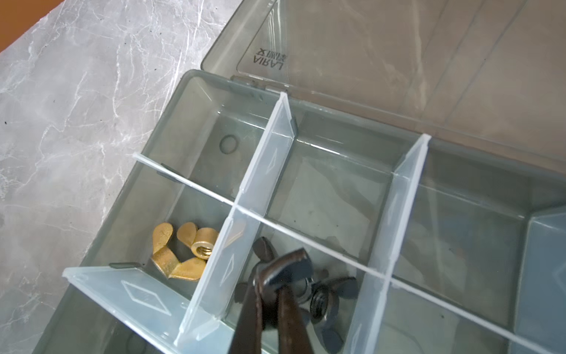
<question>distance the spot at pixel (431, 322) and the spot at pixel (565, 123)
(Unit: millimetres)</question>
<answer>143 mm.</answer>
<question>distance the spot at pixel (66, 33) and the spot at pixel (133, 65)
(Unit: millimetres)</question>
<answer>122 mm.</answer>
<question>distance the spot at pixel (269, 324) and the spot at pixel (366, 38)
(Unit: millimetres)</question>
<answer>203 mm.</answer>
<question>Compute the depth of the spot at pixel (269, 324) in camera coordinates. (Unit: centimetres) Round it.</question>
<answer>9 cm.</answer>
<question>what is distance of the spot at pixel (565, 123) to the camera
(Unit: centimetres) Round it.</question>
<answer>16 cm.</answer>
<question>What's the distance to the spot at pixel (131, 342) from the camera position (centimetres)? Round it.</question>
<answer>17 cm.</answer>
